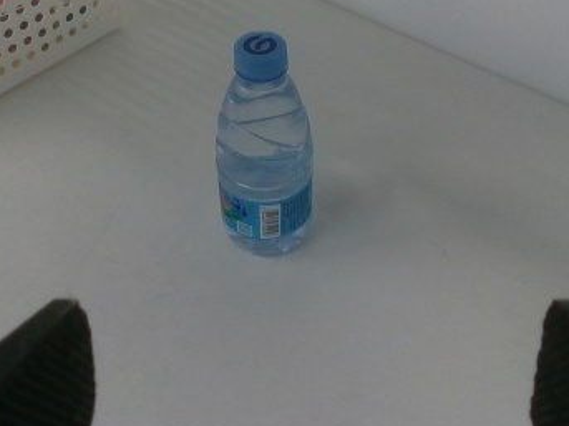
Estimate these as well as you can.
Can the hand, opened 0.03 m, get around the bottle? Answer in JSON.

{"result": false}

distance from camera to the bottle? I need it in m. Answer in JSON.

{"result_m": 0.440}

